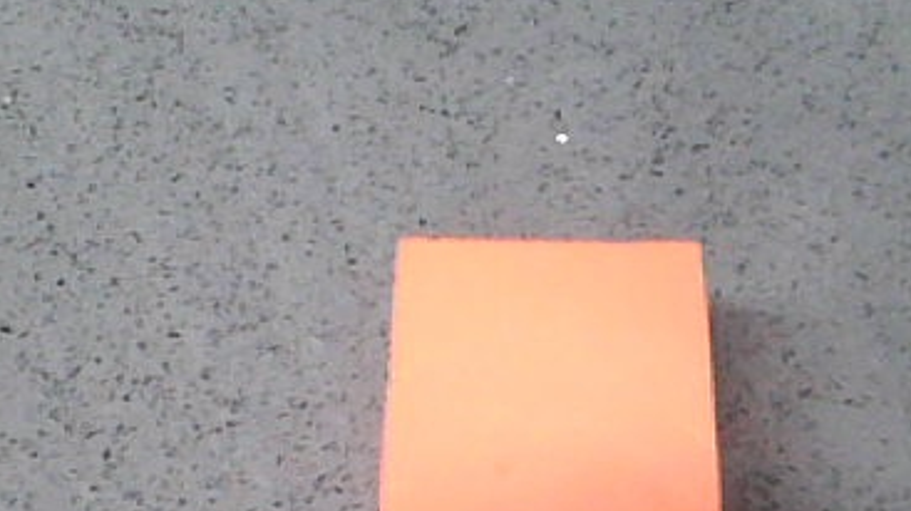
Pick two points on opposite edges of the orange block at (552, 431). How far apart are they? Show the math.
Physical span ≈ 6.0 cm
Opposite edges: (386, 429), (716, 433)
Span in pixels = √((716 − 386)² + (433 − 429)²) = 330 px
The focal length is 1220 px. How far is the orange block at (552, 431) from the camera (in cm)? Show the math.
Distance from the camera = focal length × physical span ÷ span in pixels = 1220 × 6.0 ÷ 330 = 22.2 cm
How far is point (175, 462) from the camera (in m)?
0.29
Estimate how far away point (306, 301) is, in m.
0.31
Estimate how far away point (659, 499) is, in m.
0.22
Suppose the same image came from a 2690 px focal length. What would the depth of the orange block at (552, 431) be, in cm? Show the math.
Distance from the camera = focal length × physical span ÷ span in pixels = 2690 × 6.0 ÷ 330 = 48.9 cm
